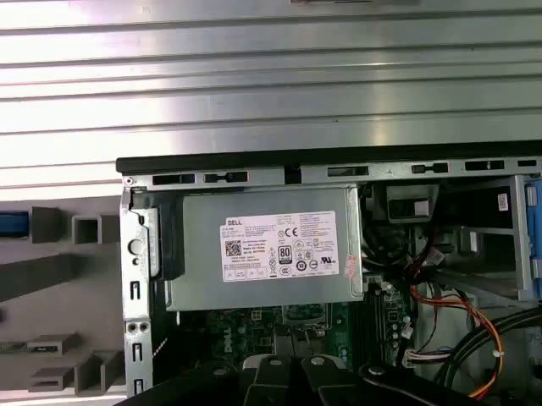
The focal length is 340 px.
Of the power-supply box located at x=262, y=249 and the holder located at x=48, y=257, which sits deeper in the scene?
the holder

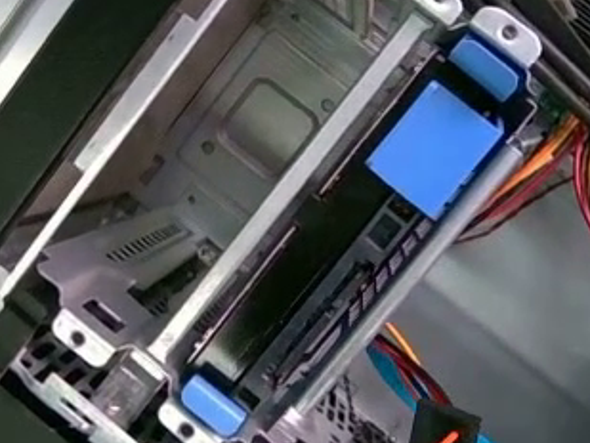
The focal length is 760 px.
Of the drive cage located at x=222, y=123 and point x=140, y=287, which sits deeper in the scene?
the drive cage located at x=222, y=123

